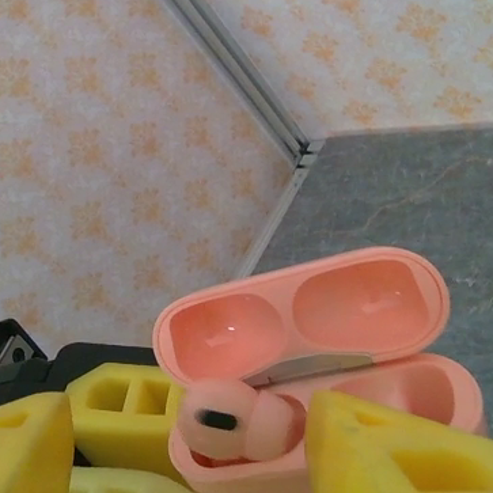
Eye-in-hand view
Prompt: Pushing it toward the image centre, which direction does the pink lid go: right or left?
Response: left

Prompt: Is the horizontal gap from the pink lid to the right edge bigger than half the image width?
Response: no

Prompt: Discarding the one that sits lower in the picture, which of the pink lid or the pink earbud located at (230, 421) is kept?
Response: the pink lid

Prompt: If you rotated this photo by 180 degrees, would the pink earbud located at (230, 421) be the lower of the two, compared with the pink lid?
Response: no

